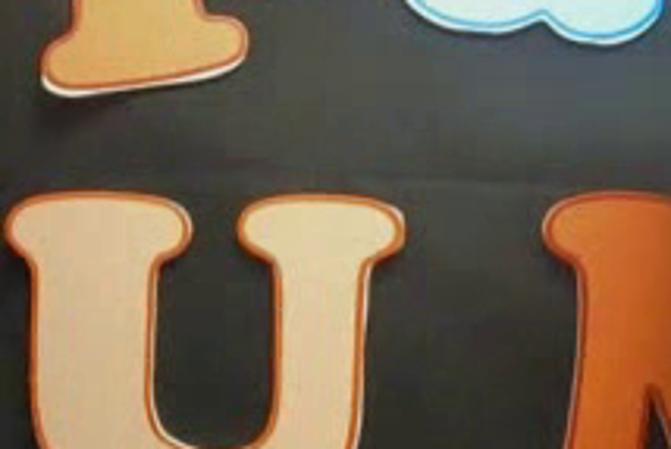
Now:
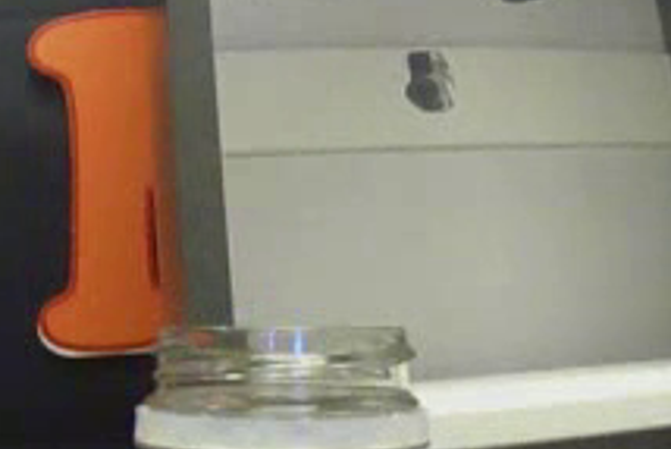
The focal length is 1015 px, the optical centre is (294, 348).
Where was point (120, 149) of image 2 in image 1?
[629, 342]
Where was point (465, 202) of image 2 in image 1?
out of view
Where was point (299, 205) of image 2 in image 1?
out of view
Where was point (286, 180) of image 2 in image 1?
out of view
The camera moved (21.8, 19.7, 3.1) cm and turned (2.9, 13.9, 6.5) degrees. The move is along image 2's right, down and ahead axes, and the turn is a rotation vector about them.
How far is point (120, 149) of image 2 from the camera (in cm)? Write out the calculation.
Match in image 1: (629, 342)
Lens distortion: too large to triangulate
Estimated depth ~ 81.5 cm
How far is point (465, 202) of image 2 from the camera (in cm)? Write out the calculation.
Match in image 1: out of view, so can't triangulate
Estimated depth ~ 66.2 cm
